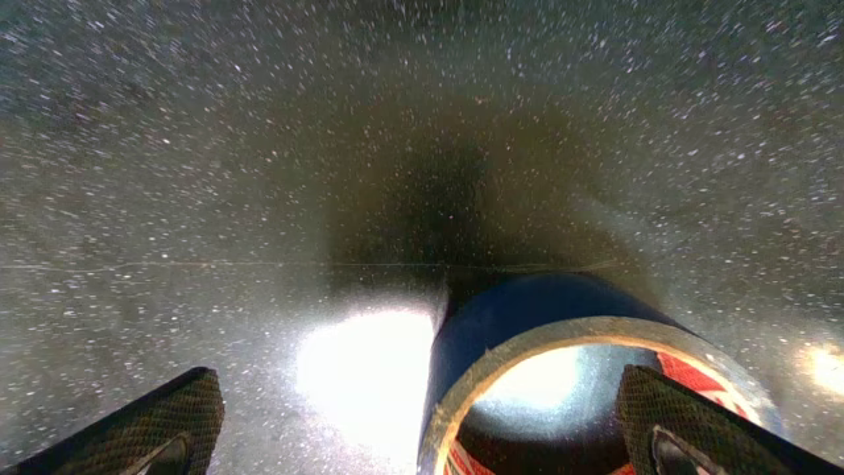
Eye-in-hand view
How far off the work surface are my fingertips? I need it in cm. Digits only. 5.6
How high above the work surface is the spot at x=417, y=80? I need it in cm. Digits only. 0.0
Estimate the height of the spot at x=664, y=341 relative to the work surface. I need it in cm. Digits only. 5.0
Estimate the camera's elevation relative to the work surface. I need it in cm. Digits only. 15.1
